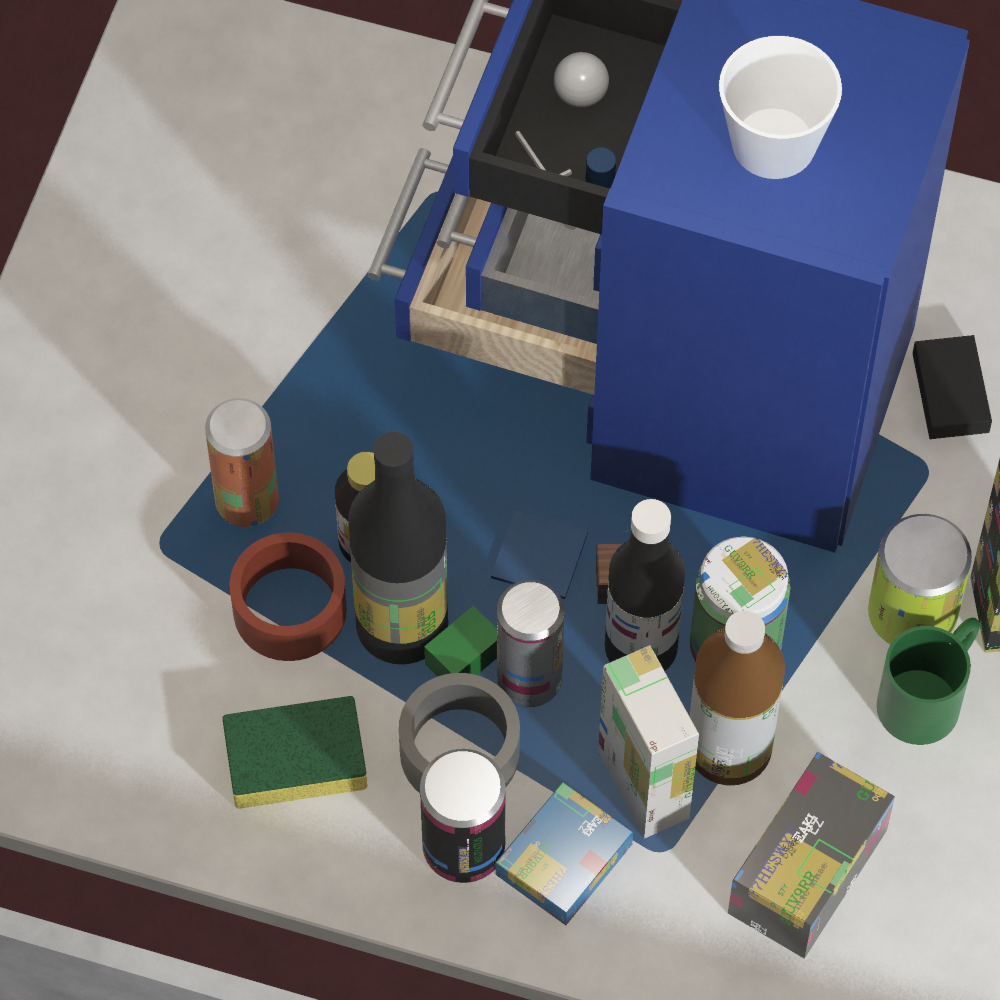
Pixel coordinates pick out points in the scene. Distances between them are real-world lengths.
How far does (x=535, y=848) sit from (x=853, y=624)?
33.7 cm

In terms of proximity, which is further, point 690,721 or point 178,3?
point 178,3

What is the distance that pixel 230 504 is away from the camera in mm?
3170

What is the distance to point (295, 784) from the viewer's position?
120.65 inches

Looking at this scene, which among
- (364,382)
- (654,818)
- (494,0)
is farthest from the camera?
(494,0)

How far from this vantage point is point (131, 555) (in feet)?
10.482

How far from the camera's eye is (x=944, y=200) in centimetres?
335.5

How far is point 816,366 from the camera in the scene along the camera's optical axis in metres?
2.943

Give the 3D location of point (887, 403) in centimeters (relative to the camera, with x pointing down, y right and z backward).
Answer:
(-8.1, 32.5, -323.8)

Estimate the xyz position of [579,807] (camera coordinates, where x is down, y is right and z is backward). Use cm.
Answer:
(24.4, 6.3, -306.1)

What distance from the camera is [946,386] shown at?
3.244 m

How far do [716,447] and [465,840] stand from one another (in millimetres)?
387

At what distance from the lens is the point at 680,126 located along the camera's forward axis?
2.875 meters

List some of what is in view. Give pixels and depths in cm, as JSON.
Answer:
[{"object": "cylinder", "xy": [601, 167], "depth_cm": 292.1}, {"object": "sponge", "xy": [295, 752], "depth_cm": 307.6}]

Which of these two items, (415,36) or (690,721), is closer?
(690,721)

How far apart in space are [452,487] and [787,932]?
0.488 metres

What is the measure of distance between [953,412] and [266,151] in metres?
0.646

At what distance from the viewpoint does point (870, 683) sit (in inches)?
123.70
